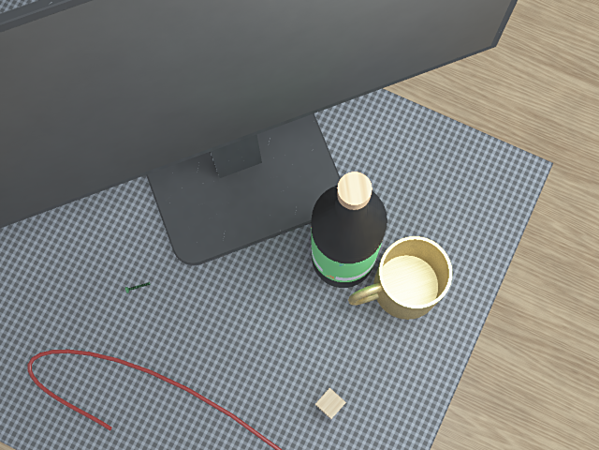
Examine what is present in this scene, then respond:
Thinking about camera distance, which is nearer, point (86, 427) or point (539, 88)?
point (86, 427)

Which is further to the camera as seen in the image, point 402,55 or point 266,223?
point 266,223

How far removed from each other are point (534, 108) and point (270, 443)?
1.221 metres

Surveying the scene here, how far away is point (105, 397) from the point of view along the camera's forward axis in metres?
1.043

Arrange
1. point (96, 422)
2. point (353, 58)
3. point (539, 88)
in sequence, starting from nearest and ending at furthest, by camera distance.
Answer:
point (353, 58) → point (96, 422) → point (539, 88)

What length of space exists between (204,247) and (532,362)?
1.018 m

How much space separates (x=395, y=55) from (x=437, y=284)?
0.983 ft

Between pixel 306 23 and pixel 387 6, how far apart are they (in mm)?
79

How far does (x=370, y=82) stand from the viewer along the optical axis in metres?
0.941

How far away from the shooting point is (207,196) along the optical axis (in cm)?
108.7

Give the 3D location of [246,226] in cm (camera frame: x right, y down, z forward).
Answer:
(-6.4, 0.2, 107.8)

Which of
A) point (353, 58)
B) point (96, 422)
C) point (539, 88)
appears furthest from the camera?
point (539, 88)

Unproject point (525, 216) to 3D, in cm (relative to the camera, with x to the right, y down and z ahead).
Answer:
(27.4, -1.1, 108.6)

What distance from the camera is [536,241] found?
1917 mm

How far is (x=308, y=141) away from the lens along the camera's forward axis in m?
1.102

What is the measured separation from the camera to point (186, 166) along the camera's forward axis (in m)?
1.096

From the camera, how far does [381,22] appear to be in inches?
31.86

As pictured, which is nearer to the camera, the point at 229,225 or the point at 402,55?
the point at 402,55

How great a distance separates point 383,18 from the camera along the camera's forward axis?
801mm

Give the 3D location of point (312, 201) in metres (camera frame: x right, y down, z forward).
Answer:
(0.015, -0.029, 1.084)

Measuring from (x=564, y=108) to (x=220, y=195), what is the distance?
3.773 ft

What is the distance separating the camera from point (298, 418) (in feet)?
3.393

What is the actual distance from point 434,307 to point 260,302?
0.677 ft
